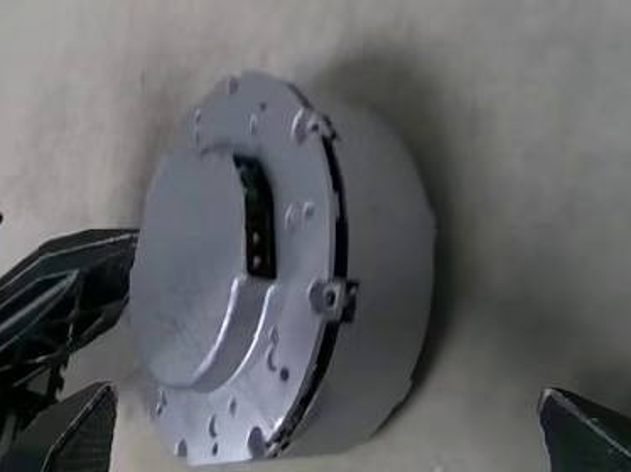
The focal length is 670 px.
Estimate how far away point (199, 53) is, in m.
0.22
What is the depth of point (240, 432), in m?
0.12
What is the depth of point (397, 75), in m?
0.14
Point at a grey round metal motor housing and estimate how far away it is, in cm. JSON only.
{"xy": [282, 277], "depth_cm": 11.8}
